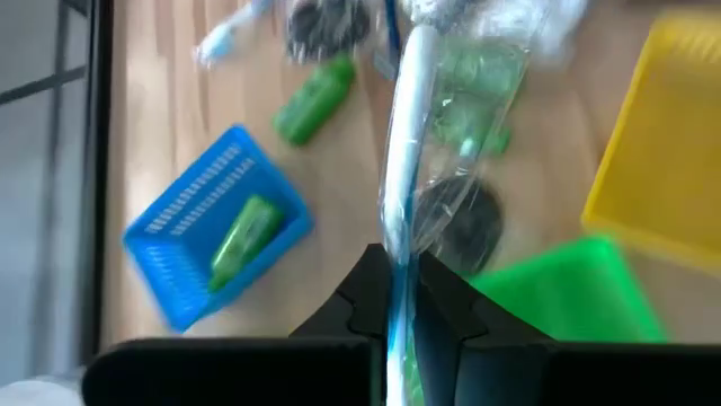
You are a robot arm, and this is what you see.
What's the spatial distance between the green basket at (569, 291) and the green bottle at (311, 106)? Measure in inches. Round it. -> About 10 in
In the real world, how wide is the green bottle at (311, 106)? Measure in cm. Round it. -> About 4 cm
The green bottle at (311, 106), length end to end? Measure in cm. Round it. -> About 10 cm
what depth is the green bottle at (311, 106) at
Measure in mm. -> About 346 mm
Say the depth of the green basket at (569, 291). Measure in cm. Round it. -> About 25 cm
